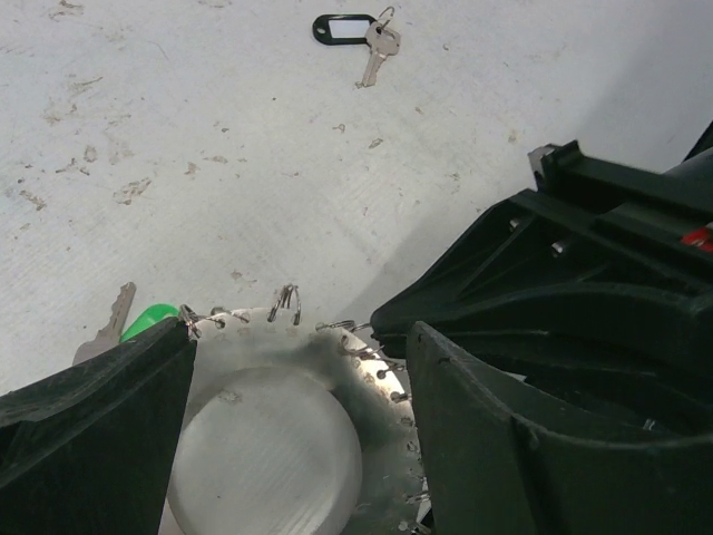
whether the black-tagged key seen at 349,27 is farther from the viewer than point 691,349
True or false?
True

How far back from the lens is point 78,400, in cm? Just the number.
7.8

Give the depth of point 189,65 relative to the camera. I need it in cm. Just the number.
29.0

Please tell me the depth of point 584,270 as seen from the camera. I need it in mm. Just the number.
165

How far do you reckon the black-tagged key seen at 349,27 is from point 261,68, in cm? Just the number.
7.2

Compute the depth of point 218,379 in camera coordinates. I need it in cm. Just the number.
23.0

